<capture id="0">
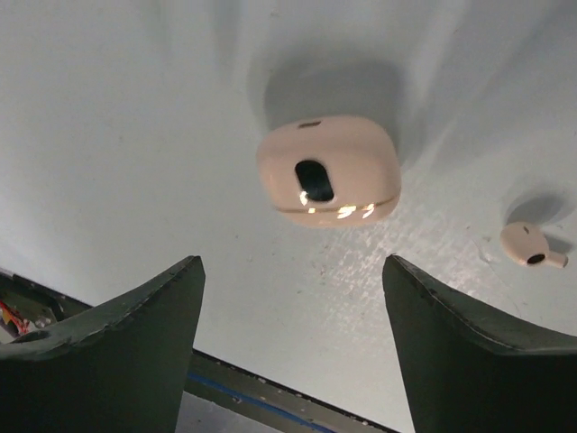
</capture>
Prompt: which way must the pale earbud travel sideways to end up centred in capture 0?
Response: left

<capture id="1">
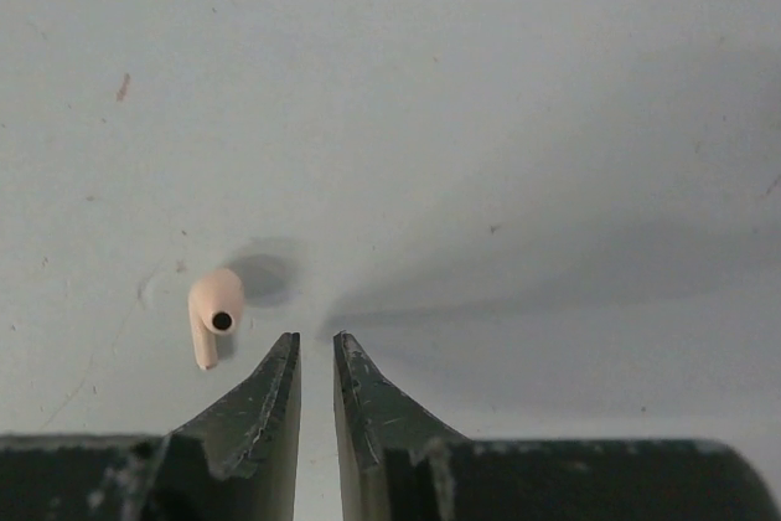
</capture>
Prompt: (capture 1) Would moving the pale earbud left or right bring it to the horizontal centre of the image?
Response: right

